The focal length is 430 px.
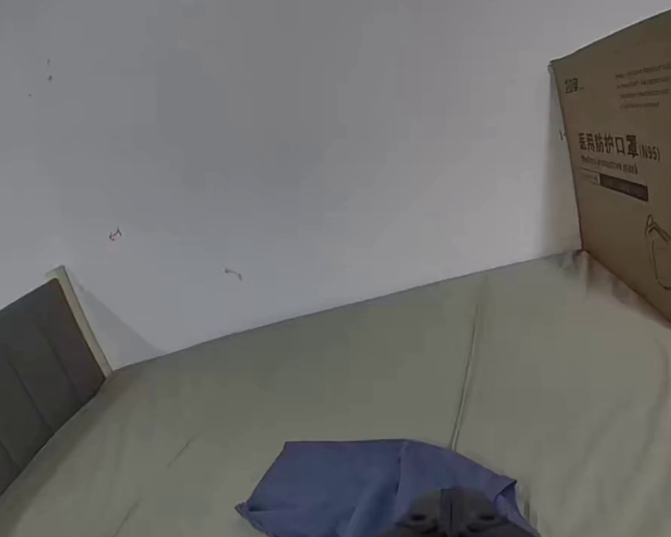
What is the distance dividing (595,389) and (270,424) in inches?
20.22

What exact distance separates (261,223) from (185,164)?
27.0 cm

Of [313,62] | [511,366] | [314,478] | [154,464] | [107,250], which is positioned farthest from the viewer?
[107,250]

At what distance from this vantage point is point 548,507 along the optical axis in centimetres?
34.3

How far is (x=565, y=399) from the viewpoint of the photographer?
19.14 inches

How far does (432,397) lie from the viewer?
60.2 centimetres

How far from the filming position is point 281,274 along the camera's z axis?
1160 mm

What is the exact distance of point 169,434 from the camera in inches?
30.35

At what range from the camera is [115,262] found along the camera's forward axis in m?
1.233

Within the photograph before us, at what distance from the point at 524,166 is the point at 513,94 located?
18.3 cm

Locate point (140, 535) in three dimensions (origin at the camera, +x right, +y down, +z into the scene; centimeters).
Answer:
(-30.8, 36.4, 51.2)

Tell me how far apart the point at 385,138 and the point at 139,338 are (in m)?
0.953

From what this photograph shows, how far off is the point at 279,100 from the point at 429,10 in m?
0.419

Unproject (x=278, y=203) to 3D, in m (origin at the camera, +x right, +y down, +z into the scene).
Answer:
(-0.149, -0.167, 1.104)

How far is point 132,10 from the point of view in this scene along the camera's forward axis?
1.002m

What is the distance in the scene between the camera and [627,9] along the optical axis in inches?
31.40

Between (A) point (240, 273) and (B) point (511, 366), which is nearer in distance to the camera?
(B) point (511, 366)

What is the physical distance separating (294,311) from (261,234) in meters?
0.228

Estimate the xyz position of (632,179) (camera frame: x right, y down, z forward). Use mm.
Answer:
(513, -176, 624)

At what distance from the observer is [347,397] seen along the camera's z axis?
0.690 meters

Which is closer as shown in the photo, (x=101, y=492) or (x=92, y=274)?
(x=101, y=492)

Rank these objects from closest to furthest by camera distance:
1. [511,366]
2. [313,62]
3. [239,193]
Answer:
[511,366], [313,62], [239,193]

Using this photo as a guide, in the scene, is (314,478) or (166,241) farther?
(166,241)
